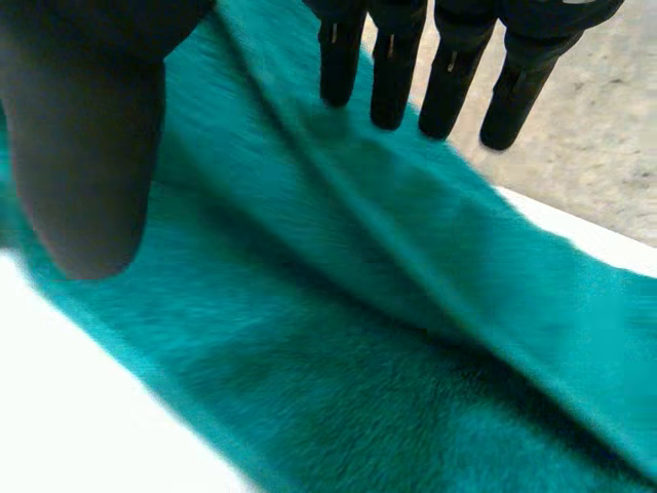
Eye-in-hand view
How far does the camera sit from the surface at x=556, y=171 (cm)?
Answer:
54.2 cm
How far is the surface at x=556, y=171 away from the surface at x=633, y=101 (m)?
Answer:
0.111 m
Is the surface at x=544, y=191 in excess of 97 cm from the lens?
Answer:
nope
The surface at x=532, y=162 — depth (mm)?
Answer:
558 mm
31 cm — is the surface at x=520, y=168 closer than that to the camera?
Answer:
nope
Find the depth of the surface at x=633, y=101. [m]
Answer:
0.477 m
